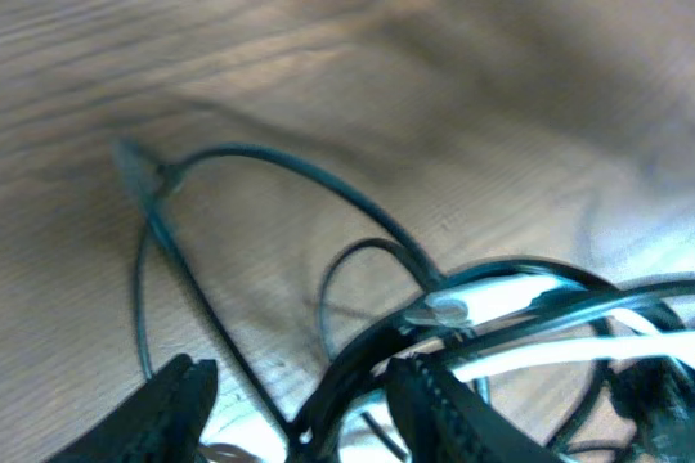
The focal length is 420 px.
| the white strip at (620, 347) z distance from camera (mm) | 103 |
| the white strip at (620, 347) L-R distance from jaws (mm) | 80 right |
